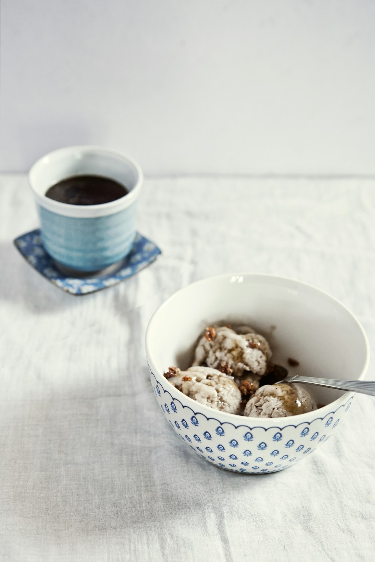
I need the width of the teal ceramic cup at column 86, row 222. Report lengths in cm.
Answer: 10.4
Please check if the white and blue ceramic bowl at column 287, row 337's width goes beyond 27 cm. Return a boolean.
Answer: false
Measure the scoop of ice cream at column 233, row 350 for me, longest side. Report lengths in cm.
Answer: 5.0
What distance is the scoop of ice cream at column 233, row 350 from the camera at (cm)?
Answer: 50.8
